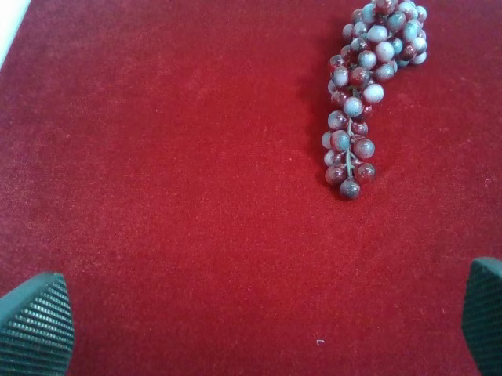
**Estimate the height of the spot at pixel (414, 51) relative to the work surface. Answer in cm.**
3.2

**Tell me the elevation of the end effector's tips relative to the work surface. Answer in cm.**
24.1

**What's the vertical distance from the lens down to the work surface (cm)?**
35.6

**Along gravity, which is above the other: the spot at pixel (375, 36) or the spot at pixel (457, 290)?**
spot at pixel (375, 36)

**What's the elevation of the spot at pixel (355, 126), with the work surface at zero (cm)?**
1.7

